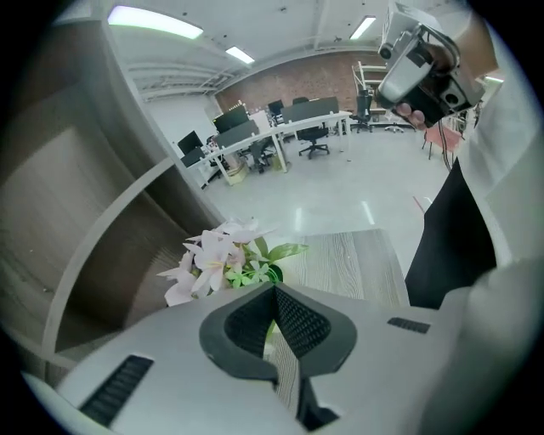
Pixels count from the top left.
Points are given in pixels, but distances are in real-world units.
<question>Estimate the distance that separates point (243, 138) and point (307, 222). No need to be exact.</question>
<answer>roughly 1.7 meters</answer>
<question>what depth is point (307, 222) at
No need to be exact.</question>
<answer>roughly 1.3 meters</answer>
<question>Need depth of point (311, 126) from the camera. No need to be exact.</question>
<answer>roughly 1.5 meters</answer>
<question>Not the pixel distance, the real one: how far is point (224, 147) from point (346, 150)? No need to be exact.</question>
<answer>roughly 2.3 meters</answer>
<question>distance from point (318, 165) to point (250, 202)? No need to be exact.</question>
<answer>roughly 1.3 meters</answer>
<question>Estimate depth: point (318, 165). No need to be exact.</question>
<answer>roughly 2.0 meters</answer>
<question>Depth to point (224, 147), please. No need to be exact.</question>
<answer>roughly 2.0 meters</answer>
